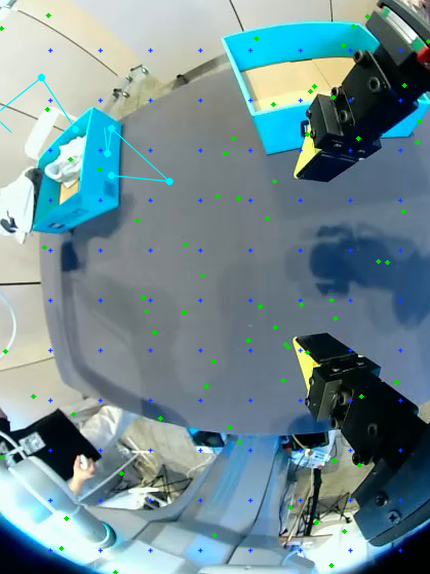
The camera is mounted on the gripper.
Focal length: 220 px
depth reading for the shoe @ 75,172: 539 millimeters
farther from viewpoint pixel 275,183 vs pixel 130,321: pixel 130,321
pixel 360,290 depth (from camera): 345 millimeters
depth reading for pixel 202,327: 470 millimeters
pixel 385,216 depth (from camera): 308 millimeters
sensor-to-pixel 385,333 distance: 330 millimeters
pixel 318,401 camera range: 69 millimeters
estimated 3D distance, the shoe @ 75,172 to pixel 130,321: 522 millimeters
